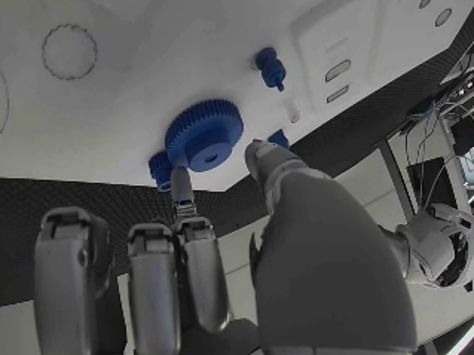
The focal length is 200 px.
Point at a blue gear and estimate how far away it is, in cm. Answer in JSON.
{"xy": [201, 138], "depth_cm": 13.6}
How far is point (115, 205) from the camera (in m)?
0.206
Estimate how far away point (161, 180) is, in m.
0.155
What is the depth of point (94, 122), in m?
0.093
